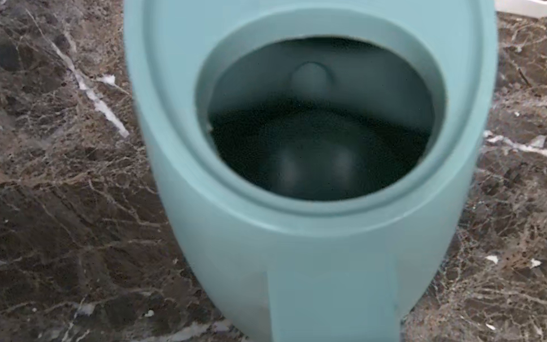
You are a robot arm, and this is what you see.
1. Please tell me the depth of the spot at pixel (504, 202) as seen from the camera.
~222mm
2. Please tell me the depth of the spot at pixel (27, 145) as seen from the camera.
~272mm
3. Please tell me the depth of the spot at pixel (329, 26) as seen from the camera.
~87mm
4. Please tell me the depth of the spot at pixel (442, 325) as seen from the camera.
~200mm
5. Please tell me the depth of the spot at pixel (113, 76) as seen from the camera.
~284mm
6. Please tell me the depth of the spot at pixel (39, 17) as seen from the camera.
~307mm
